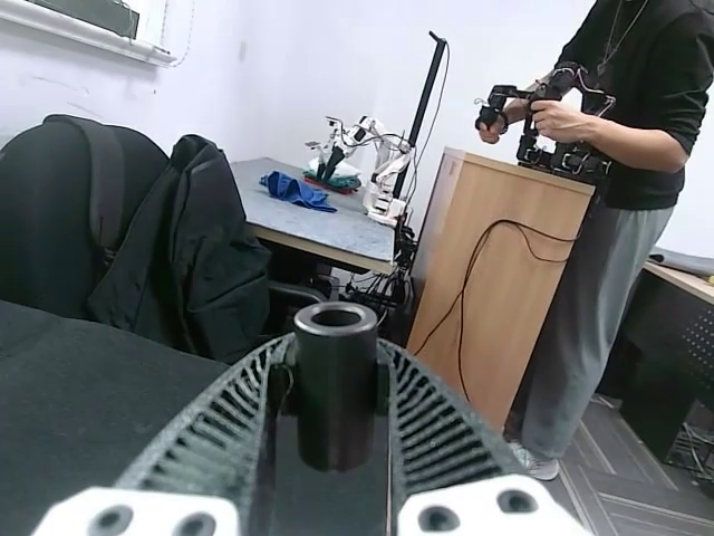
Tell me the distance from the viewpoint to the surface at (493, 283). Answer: Approximately 107.7 cm.
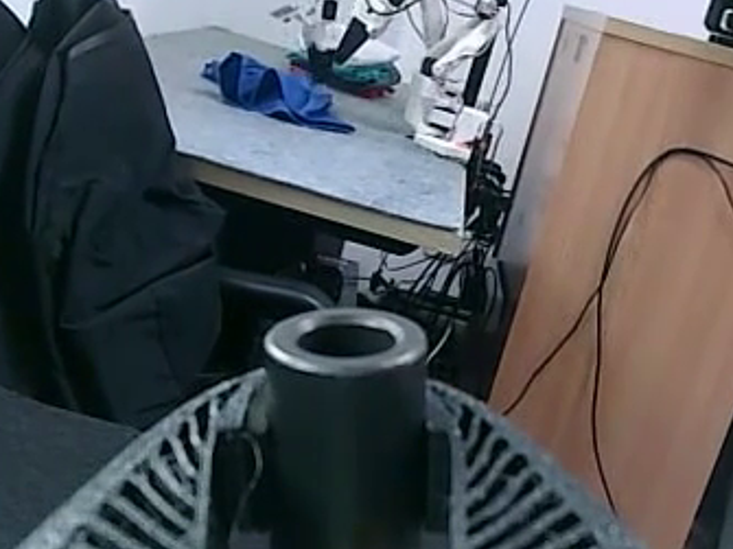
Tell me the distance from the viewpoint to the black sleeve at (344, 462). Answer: Approximately 11.9 cm.
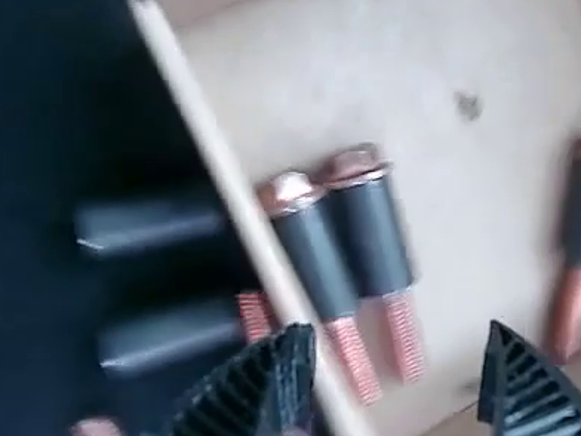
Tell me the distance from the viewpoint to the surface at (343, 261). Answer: Approximately 21.8 cm.
